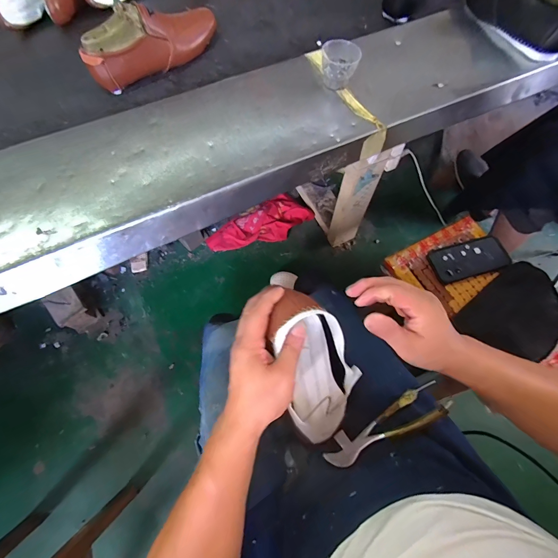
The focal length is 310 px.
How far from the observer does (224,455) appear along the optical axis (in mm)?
292

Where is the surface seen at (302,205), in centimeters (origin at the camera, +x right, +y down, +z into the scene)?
(9.4, -29.7, 124.9)

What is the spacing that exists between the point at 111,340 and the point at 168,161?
31.68 inches

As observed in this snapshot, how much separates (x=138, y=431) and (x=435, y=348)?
965 mm

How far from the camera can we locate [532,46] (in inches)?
21.76

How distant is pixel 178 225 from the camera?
0.454 meters

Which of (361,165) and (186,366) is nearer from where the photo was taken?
(361,165)

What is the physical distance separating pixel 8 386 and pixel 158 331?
1.684ft

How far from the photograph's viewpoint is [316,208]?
3.861 ft

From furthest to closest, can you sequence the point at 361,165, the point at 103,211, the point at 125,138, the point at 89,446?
1. the point at 89,446
2. the point at 361,165
3. the point at 125,138
4. the point at 103,211

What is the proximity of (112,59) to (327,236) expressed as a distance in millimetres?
824

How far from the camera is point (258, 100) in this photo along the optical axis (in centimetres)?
52.2

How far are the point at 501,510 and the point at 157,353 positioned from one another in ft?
3.299

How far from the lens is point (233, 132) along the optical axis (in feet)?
1.627

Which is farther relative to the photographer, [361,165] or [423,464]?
[361,165]

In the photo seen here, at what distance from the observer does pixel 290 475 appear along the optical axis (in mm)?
417

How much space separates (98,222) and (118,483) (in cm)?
88.2

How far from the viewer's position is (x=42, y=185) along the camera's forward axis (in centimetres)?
45.6

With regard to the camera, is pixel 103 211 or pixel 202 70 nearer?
pixel 103 211

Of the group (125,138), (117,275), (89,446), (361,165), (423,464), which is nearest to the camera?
(423,464)

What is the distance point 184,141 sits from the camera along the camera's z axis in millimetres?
492

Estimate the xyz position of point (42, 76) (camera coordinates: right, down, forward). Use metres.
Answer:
(-0.477, -0.408, 0.620)

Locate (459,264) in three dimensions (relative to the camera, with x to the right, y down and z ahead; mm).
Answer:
(387, -31, 659)
